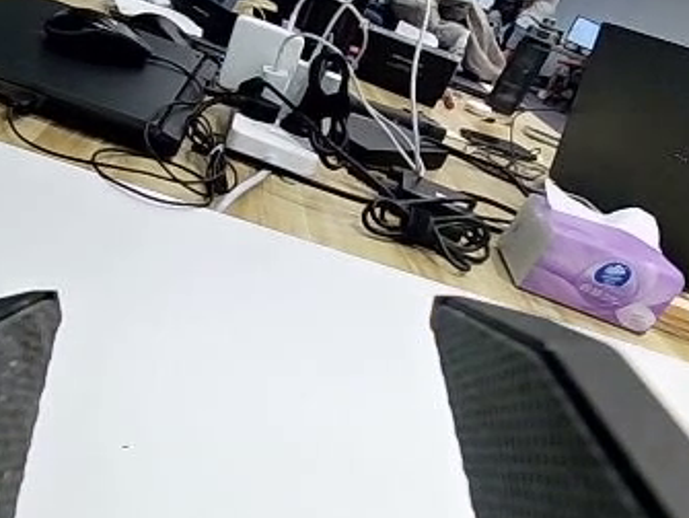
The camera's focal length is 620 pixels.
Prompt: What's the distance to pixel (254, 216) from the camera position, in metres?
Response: 0.530 meters

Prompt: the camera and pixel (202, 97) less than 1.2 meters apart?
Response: yes

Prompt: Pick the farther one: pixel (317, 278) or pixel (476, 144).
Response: pixel (476, 144)

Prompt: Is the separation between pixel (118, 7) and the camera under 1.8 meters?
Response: yes

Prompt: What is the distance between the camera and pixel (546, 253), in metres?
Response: 0.590 meters

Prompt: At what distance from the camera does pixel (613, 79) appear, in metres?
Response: 0.954 meters

